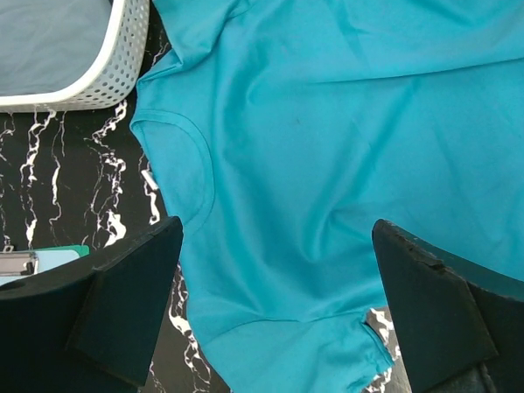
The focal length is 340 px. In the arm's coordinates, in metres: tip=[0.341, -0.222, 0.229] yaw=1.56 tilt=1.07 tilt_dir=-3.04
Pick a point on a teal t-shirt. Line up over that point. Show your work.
Teal t-shirt: pixel (310, 110)
Where the gripper would land: (317, 243)
Gap right in the picture ~ -0.008 m
Gap up in the picture ~ 0.145 m
Picture right, in the arm's axes = (cos(yaw), sin(yaw)) = (cos(1.56), sin(1.56)) = (0.011, 1.000)
Picture up, in the arm's axes = (-sin(yaw), cos(yaw)) = (-1.000, 0.011)
Move = gap right * picture right + gap up * picture up = -0.008 * (0.011, 1.000) + 0.145 * (-1.000, 0.011) = (-0.145, -0.006) m
Goal = tip + move = (0.341, -0.222) + (-0.145, -0.006) = (0.196, -0.228) m
Length of the move = sqrt((-0.145)**2 + (-0.006)**2) = 0.145 m
Already lined up (within 0.02 m)? 0.145 >= 0.02, so no
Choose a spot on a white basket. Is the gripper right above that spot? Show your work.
White basket: pixel (109, 80)
Where the gripper would land: (317, 243)
Gap right in the picture ~ -0.226 m
Gap up in the picture ~ 0.177 m
Picture right, in the arm's axes = (cos(yaw), sin(yaw)) = (cos(1.56), sin(1.56)) = (0.011, 1.000)
Picture up, in the arm's axes = (-sin(yaw), cos(yaw)) = (-1.000, 0.011)
Move = gap right * picture right + gap up * picture up = -0.226 * (0.011, 1.000) + 0.177 * (-1.000, 0.011) = (-0.179, -0.224) m
Goal = tip + move = (0.341, -0.222) + (-0.179, -0.224) = (0.162, -0.446) m
Length of the move = sqrt((-0.179)**2 + (-0.224)**2) = 0.287 m
Lined up (within 0.02 m)? 0.287 >= 0.02, so no
